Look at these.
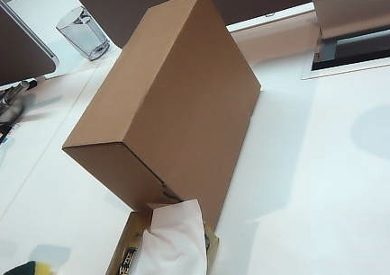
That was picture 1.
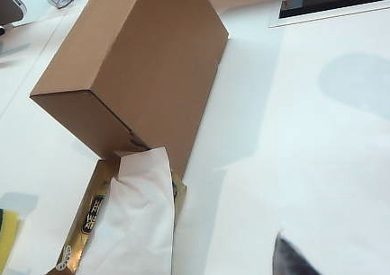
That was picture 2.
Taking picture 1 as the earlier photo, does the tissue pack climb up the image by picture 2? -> yes
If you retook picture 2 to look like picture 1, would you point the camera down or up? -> up
